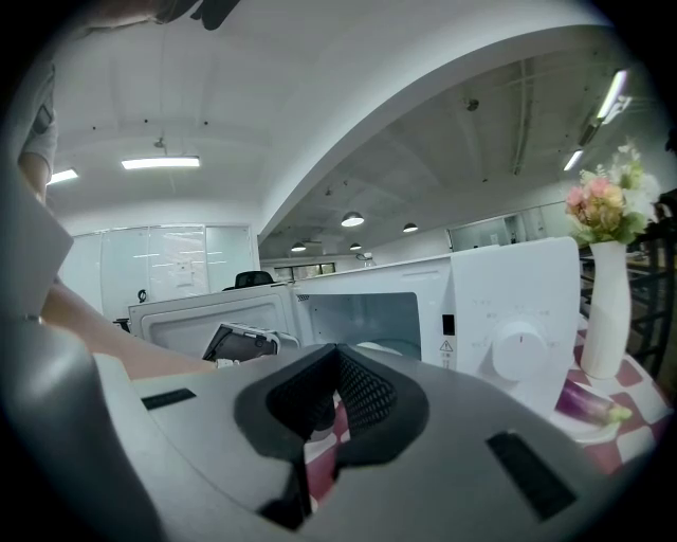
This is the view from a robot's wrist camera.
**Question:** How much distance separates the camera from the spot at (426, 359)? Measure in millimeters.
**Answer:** Roughly 155 mm

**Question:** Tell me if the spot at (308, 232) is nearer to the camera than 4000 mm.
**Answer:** Nope

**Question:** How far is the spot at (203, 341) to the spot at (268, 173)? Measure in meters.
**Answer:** Roughly 3.270 m

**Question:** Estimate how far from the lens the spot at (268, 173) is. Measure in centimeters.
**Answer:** Roughly 260.6 cm

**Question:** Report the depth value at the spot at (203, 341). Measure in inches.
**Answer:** Roughly 9.3 in

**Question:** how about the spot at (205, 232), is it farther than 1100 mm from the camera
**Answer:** Yep

